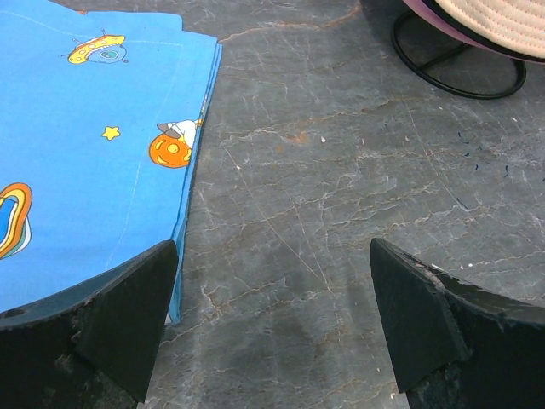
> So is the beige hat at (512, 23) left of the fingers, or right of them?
right
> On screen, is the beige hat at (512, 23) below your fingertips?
no
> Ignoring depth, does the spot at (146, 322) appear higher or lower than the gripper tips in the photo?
lower
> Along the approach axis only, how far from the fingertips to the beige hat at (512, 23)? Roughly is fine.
~0.16 metres
